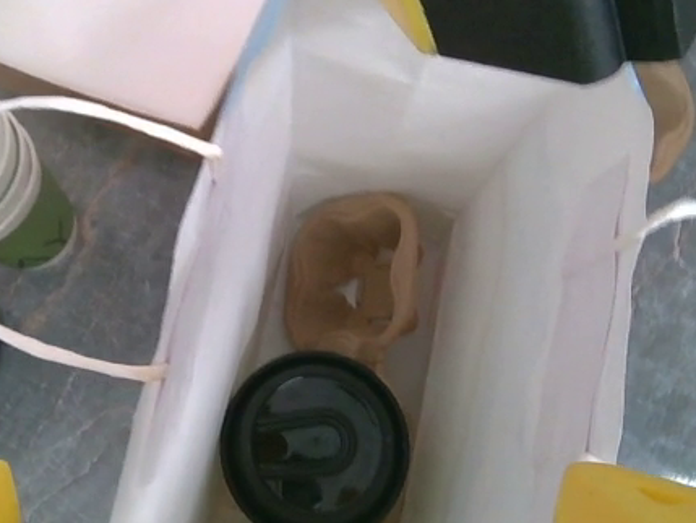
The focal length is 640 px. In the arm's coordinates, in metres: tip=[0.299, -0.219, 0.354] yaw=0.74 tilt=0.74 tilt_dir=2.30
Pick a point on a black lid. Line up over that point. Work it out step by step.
Black lid: at (313, 444)
Spot straight below the gripper: (289, 460)
Gap right in the image: about 0.011 m
Gap up in the image: about 0.006 m
Image right, in the arm's axes = (cos(yaw), sin(yaw)) = (cos(0.74), sin(0.74)) = (0.738, 0.674)
Image up, in the arm's axes = (-sin(yaw), cos(yaw)) = (-0.674, 0.738)
Move = gap right * image right + gap up * image up = 0.011 * (0.738, 0.674) + 0.006 * (-0.674, 0.738) = (0.004, 0.012) m
Goal = tip + move = (0.299, -0.219) + (0.004, 0.012) = (0.303, -0.207) m
Length of the move = sqrt(0.004^2 + 0.012^2) = 0.013 m
Lined up before moving (within 0.02 m)? 0.013 < 0.02, so yes
